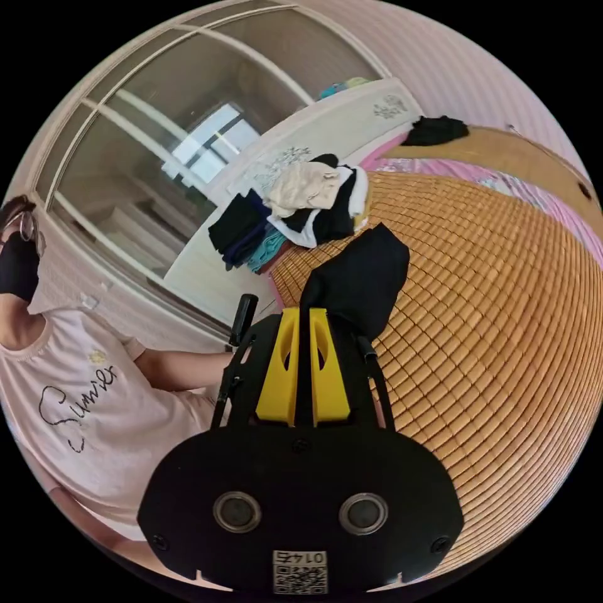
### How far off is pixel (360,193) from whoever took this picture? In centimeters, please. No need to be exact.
40 cm

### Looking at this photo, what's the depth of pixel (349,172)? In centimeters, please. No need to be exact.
38 cm

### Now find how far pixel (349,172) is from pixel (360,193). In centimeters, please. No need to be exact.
6 cm

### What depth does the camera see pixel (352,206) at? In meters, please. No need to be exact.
0.41 m

